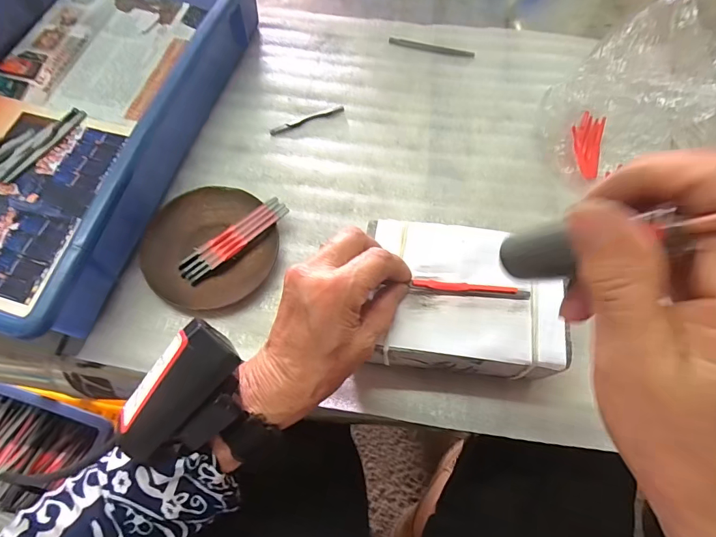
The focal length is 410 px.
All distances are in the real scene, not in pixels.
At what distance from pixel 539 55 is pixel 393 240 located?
12.60 inches

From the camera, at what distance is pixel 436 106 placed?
1.434 feet

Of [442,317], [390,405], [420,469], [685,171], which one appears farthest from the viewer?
[420,469]

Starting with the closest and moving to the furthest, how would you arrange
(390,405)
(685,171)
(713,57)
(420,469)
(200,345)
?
(685,171), (200,345), (390,405), (713,57), (420,469)

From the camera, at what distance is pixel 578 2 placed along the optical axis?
51.2cm

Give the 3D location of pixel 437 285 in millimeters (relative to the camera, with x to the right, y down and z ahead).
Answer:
(54, 11, 286)

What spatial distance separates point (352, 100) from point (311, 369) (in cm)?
31.2

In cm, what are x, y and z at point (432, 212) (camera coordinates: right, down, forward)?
(6.8, -5.2, 38.5)

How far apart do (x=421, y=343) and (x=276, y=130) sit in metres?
0.27

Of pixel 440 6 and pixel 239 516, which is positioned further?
pixel 440 6

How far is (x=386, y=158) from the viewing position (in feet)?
1.34

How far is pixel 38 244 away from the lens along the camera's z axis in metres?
0.36

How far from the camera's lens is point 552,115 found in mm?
387

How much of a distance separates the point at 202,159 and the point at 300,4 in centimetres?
25.3

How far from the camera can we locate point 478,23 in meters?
0.49

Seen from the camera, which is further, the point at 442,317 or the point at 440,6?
the point at 440,6

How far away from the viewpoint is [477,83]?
0.45 m

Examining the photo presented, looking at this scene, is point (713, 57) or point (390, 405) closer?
point (390, 405)

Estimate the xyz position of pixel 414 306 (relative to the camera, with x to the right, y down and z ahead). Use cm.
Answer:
(3.9, 2.7, 29.0)

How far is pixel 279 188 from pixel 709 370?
1.117ft

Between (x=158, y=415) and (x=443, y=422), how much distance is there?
203 millimetres

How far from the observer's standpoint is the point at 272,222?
1.184ft

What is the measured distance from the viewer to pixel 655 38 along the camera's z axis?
0.36 m
